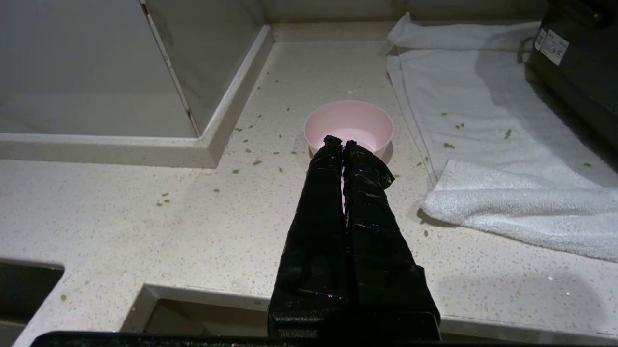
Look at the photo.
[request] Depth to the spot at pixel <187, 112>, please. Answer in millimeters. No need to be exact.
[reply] Depth: 392 millimetres.
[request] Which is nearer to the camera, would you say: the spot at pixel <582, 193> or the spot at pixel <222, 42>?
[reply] Closer: the spot at pixel <582, 193>
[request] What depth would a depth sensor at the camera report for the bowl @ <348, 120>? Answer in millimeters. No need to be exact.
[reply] Approximately 462 millimetres.
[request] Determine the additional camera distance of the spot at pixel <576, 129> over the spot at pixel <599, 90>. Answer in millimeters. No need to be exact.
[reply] Around 58 millimetres deeper.
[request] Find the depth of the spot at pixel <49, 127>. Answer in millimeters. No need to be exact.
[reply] Looks like 449 millimetres.
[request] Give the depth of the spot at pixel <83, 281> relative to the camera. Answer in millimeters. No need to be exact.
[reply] Its depth is about 341 millimetres.
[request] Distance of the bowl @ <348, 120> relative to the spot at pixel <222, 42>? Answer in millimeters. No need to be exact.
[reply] Just about 224 millimetres.
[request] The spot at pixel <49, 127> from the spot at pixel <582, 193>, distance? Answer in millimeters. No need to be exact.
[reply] ~663 millimetres
